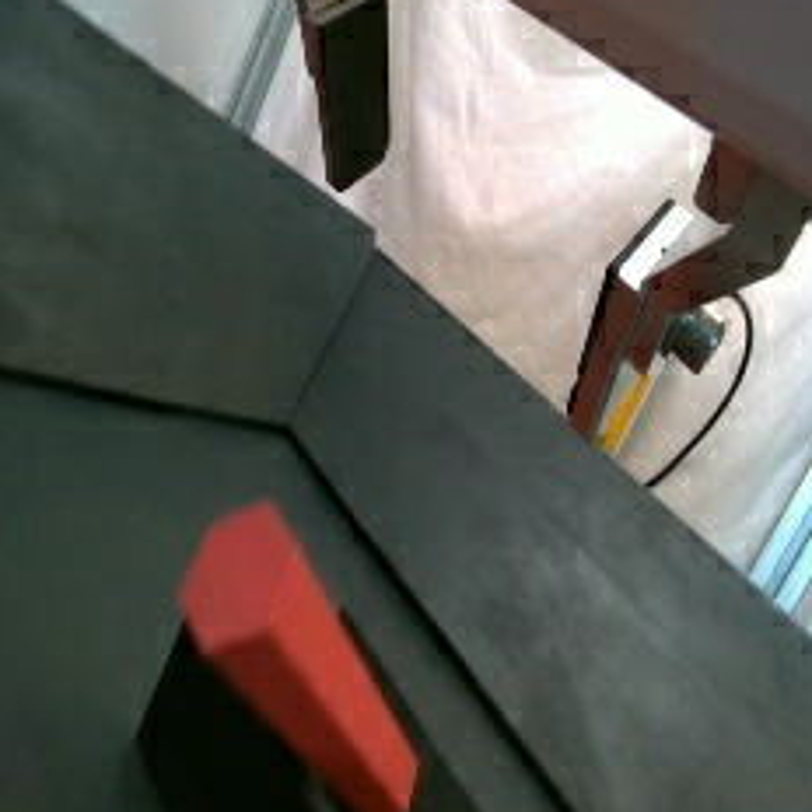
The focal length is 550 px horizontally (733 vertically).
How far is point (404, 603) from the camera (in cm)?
42.5
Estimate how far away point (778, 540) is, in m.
0.464
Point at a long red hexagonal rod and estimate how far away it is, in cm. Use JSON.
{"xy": [257, 610], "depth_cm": 13.8}
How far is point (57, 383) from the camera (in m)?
0.354
